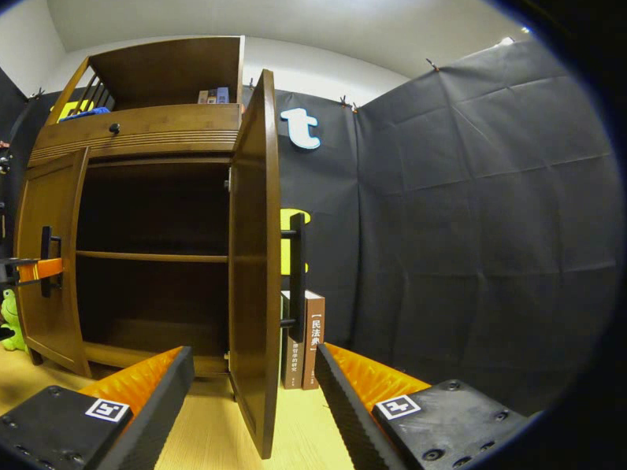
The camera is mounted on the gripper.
Check whether the point at x=111, y=307 lies at a greater depth than the point at x=327, y=327. Answer yes or no.

no

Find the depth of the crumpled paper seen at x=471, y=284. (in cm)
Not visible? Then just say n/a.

n/a

